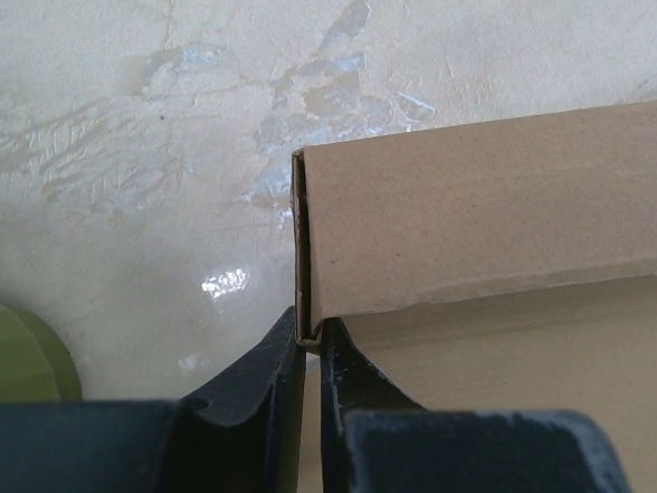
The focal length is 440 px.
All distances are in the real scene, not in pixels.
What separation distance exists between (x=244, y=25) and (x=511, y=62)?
13.3 centimetres

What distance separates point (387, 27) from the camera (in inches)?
8.42

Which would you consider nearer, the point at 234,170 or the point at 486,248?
the point at 486,248

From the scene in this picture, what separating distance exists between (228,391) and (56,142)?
0.195 m

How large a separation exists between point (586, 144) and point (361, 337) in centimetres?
11.4

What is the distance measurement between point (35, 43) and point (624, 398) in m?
0.325

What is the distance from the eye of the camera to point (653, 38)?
207 mm

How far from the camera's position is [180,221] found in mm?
209

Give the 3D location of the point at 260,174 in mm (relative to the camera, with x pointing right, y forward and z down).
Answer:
(-32, 210, -34)

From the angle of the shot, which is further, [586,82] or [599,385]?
[586,82]

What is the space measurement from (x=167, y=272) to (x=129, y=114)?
0.265ft

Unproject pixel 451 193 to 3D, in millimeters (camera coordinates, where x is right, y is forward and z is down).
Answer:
(31, 107, -13)

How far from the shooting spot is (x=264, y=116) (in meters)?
0.212

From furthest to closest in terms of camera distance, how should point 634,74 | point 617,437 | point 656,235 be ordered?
1. point 634,74
2. point 617,437
3. point 656,235

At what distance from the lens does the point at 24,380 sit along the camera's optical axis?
0.160 metres

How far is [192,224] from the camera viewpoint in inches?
8.22

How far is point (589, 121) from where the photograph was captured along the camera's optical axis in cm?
11.6

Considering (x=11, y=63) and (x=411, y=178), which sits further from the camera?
(x=11, y=63)

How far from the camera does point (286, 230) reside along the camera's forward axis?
207 millimetres

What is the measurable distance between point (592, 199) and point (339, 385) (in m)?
0.075

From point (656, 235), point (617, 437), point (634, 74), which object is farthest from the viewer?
point (634, 74)

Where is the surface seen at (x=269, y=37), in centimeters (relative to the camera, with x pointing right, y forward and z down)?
(-2.9, 21.6, -10.4)

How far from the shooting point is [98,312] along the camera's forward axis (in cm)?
20.7
